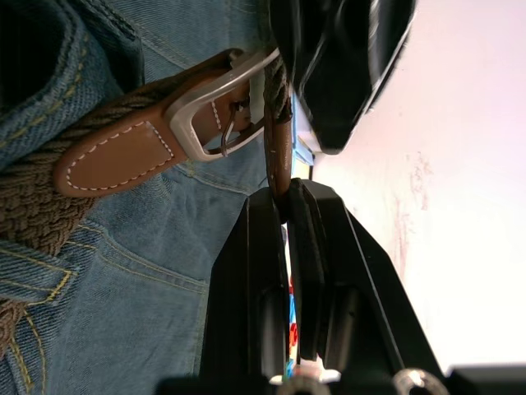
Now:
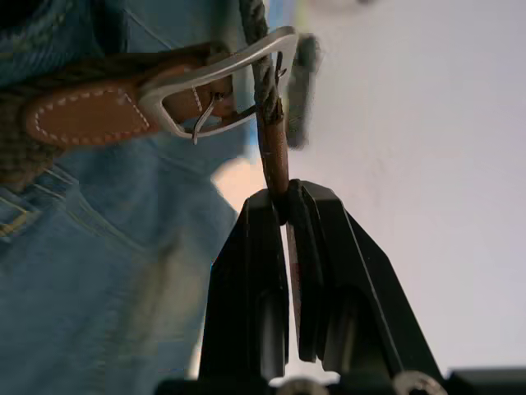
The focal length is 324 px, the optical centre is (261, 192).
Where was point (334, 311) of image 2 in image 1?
on the gripper
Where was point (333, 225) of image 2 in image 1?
on the gripper
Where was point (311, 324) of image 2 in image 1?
on the gripper
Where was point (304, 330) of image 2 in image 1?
on the gripper
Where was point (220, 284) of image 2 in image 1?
on the gripper
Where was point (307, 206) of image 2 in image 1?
on the gripper
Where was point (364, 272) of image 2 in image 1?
on the gripper
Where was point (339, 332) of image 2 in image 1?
on the gripper
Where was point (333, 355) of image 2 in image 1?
on the gripper
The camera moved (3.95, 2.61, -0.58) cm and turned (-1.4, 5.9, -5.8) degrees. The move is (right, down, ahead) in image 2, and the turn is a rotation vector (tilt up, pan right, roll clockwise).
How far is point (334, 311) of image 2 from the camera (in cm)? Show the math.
In image 1: it moves with the camera, so can't triangulate
Estimated depth ≈ 6.2 cm
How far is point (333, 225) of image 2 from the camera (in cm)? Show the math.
In image 1: it moves with the camera, so can't triangulate
Estimated depth ≈ 7.1 cm
